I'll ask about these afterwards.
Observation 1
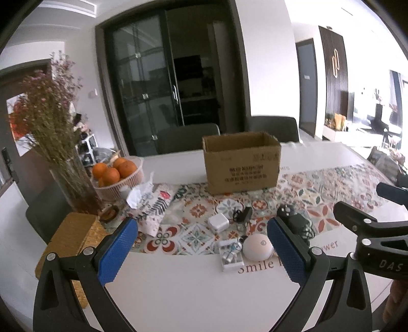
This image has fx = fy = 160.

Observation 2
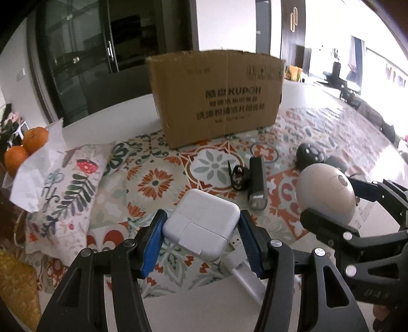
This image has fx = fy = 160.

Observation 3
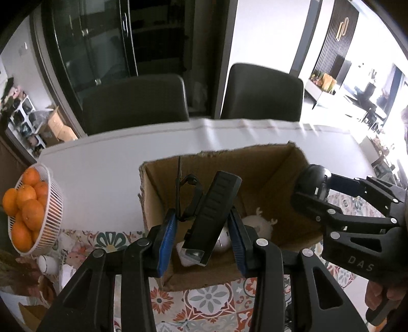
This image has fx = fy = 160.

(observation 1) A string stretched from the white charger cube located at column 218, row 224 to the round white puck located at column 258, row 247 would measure 0.118 m.
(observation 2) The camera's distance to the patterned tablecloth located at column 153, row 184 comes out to 0.221 m.
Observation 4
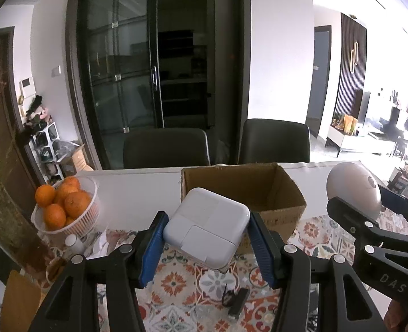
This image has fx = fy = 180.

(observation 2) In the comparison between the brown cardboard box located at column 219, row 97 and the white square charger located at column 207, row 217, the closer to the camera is the white square charger.
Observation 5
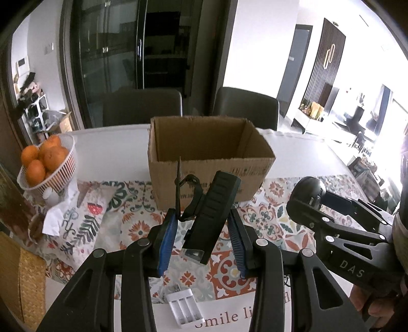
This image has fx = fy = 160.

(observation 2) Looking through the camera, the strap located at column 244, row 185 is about 0.193 m away.
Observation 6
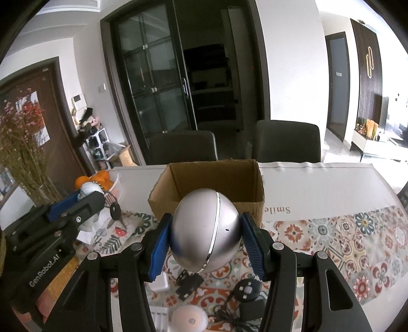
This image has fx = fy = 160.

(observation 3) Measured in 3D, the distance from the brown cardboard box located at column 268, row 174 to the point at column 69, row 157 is 0.558 m.
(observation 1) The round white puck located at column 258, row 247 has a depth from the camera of 0.298 m.
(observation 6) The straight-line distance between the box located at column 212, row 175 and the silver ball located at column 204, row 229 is 0.323 m.
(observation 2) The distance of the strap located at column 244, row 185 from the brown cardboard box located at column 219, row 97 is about 0.138 m.
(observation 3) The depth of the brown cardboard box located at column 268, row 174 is 0.287 m.
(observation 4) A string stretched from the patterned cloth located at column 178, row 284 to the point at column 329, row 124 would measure 3.052 m.
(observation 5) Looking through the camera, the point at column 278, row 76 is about 1.202 m away.
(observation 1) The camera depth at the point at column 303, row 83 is 2.800 m.
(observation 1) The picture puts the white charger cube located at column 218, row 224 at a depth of 0.377 m.
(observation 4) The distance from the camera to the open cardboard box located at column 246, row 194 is 0.448 m.
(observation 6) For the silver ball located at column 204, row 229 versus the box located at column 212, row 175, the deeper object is the box.
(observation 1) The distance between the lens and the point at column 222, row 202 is 0.479 m.
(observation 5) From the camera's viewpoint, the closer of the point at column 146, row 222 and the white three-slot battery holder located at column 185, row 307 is the white three-slot battery holder located at column 185, row 307.
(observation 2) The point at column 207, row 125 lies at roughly 0.254 m from the camera.
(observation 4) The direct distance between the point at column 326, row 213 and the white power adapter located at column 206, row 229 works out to 0.532 m.
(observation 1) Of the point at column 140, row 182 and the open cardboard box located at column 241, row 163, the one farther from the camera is the point at column 140, row 182.
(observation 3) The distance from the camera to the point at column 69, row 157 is 0.365 m.
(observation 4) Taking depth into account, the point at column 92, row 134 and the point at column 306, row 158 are 1.844 m apart.
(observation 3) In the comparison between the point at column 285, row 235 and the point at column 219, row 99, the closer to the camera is the point at column 285, row 235.
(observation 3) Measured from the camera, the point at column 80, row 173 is 0.340 m away.
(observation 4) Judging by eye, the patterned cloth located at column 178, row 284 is 0.308 m from the camera.
